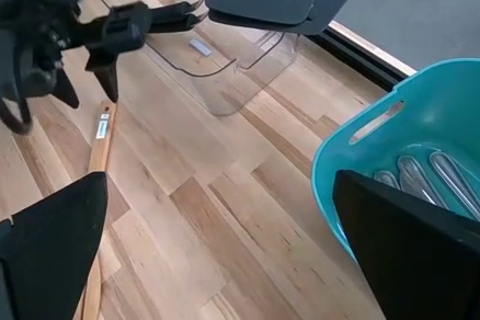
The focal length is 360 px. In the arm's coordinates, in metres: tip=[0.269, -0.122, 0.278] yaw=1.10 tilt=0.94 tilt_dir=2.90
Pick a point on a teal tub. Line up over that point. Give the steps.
Teal tub: at (463, 105)
Going straight down, the gripper lands at: (292, 288)
Gap right in the image ≈ 0.173 m
Gap up in the image ≈ 0.138 m
Image right, in the arm's axes = (cos(yaw), sin(yaw)) = (cos(1.10), sin(1.10)) = (0.454, 0.891)
Image up, in the arm's axes = (-sin(yaw), cos(yaw)) = (-0.891, 0.454)
Move = gap right × image right + gap up × image up = 0.173 × (0.454, 0.891) + 0.138 × (-0.891, 0.454) = (-0.044, 0.217) m
Goal = tip + move = (0.269, -0.122) + (-0.044, 0.217) = (0.225, 0.095) m
Length of the move = √((-0.044)² + 0.217²) = 0.221 m
Lined up before moving (within 0.02 m)? 0.221 ≥ 0.02, so no
